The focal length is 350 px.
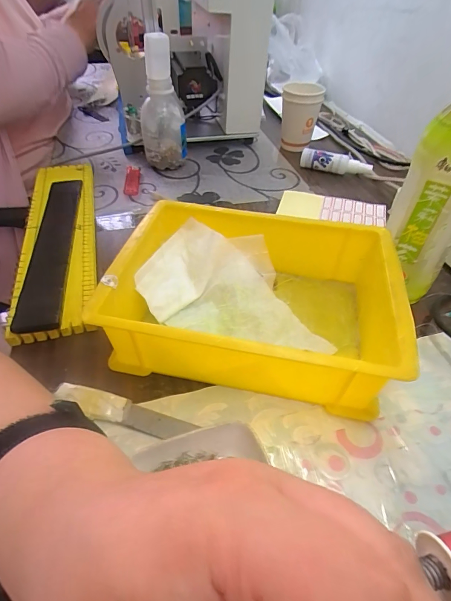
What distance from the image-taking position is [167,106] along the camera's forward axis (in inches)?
20.21

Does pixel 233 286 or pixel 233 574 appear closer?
pixel 233 574

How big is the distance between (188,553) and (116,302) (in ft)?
0.742

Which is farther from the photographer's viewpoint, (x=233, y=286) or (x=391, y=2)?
(x=391, y=2)

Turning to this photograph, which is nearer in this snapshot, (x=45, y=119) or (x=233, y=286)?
(x=233, y=286)

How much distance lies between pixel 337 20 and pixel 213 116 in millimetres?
408

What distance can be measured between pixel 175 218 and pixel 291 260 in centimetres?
13.4

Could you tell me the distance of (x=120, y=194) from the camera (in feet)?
1.694

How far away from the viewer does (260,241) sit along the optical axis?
36.7 centimetres

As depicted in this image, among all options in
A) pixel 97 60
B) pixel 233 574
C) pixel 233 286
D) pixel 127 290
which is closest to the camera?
pixel 233 574

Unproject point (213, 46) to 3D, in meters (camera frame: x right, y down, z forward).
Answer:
(-0.023, -0.496, 0.676)

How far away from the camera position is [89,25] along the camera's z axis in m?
0.589

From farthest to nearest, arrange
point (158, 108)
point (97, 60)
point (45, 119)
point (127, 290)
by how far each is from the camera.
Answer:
1. point (97, 60)
2. point (45, 119)
3. point (158, 108)
4. point (127, 290)

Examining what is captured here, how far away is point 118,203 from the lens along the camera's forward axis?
50.2cm

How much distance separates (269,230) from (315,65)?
0.679m

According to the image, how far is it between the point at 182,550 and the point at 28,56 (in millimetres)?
679

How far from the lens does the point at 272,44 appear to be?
0.817 metres

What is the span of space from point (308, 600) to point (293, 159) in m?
0.660

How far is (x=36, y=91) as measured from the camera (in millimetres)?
548

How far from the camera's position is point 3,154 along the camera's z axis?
58.4 centimetres

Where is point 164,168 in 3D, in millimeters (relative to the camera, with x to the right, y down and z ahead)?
(-101, -217, 568)

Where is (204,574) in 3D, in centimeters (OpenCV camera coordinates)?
(-0.5, 6.1, 7.7)

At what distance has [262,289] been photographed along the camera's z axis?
0.349 m
